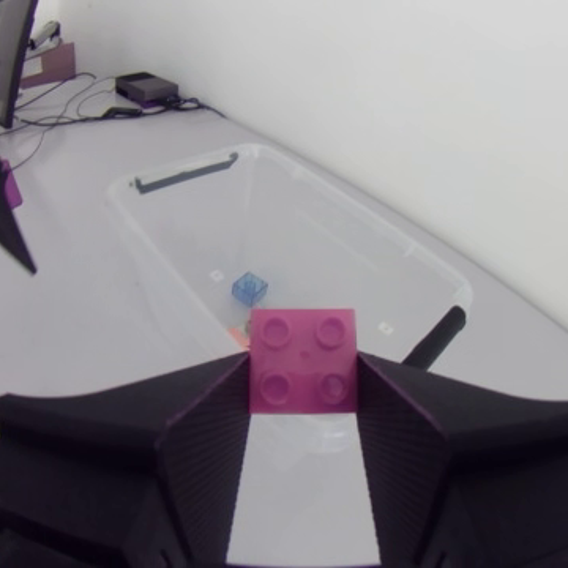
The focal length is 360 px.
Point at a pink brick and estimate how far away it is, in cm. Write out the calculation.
Location: (303, 352)
Opposite edges: (302, 310), (302, 412)
Size in the image = 412 - 310 = 102 px
Real size ≈ 2.9 cm
Distance = focal length × real size / size in the image = 360 × 2.9 / 102 = 10.2 cm
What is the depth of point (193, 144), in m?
0.745
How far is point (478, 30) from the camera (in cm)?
42.9
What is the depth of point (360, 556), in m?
0.243
